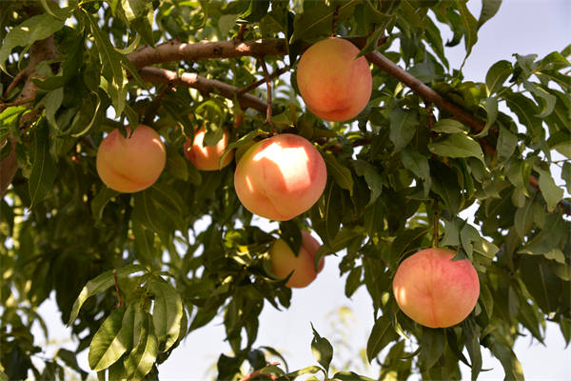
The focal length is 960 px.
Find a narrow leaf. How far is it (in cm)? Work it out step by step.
Pixel: (41, 166)
Edge pixels: (38, 202), (43, 120)
Apparent size = √((43 - 38)² + (202 - 120)²) = 82 px
True size ≈ 7.2 cm
Distance = focal length · true size / apparent size = 960 · 7.2 / 82 = 84.3 cm
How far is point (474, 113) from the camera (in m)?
0.92
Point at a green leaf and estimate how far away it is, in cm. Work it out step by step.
Pixel: (109, 67)
Edge pixels: (86, 10), (122, 111)
Apparent size = √((122 - 86)² + (111 - 10)²) = 107 px
True size ≈ 8.9 cm
Distance = focal length · true size / apparent size = 960 · 8.9 / 107 = 79.9 cm
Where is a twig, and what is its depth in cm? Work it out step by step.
Pixel: (202, 86)
Edge pixels: (141, 69), (265, 103)
Apparent size = √((265 - 141)² + (103 - 69)²) = 129 px
True size ≈ 13.0 cm
Distance = focal length · true size / apparent size = 960 · 13.0 / 129 = 96.7 cm
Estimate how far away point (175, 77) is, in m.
0.96
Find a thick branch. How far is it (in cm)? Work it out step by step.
Pixel: (206, 51)
Edge pixels: (127, 57), (284, 46)
Apparent size = √((284 - 127)² + (57 - 46)²) = 157 px
True size ≈ 15.2 cm
Distance = focal length · true size / apparent size = 960 · 15.2 / 157 = 92.9 cm
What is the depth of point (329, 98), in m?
0.83
